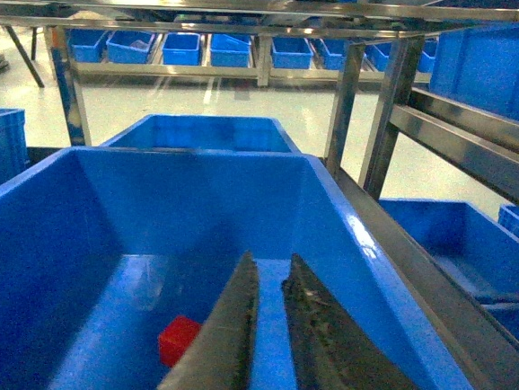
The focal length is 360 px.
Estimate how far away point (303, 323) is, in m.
0.082
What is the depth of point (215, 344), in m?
0.067
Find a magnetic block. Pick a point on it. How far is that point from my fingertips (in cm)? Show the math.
Where the fingertips would meet: at (273, 264), depth ≈ 10.1 cm
Magnetic block: at (180, 339), depth ≈ 35.9 cm
Ahead = object depth - fingertip depth = 35.9 - 10.1 = 25.8 cm
Right of the fingertips ≈ -7.0 cm
Down from the fingertips ≈ 13.3 cm
Distance = √(ahead² + right² + down²) = √(25.8² + (-7.0)² + 13.3²) = 29.9 cm
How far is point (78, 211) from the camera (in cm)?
50.4
